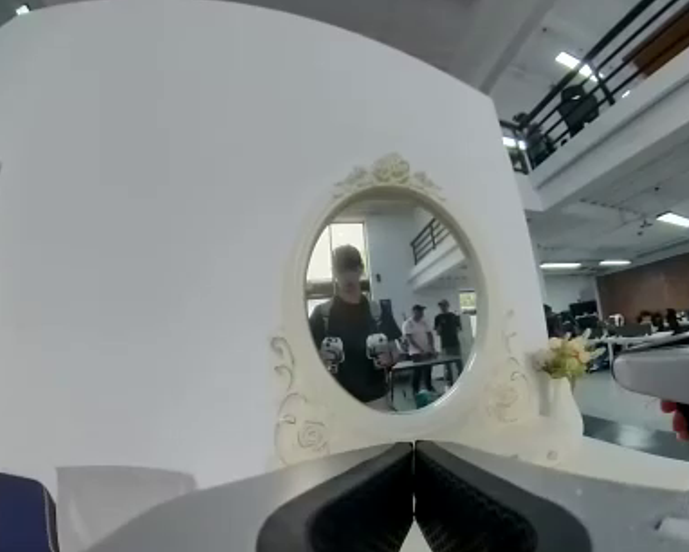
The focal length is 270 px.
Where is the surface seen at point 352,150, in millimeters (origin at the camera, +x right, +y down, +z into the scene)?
(12, -348, 739)

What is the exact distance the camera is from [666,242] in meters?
3.339

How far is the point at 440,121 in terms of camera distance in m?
0.824

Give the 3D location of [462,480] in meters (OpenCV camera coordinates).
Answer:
(0.031, 0.059, 0.060)

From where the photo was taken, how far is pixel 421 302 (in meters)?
0.671

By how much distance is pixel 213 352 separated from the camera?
59.7 cm

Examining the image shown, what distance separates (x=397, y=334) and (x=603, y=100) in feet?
11.529

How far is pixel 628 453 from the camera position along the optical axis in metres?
0.346

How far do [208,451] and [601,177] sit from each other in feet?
11.489

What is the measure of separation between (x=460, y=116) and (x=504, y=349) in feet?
2.683

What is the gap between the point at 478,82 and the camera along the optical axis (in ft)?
12.146

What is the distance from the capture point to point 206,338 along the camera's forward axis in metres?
0.604

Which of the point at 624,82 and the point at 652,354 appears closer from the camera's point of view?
the point at 652,354

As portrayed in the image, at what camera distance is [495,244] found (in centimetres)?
71.6

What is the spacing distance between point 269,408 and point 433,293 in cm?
48.4

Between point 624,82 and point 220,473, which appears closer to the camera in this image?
point 220,473
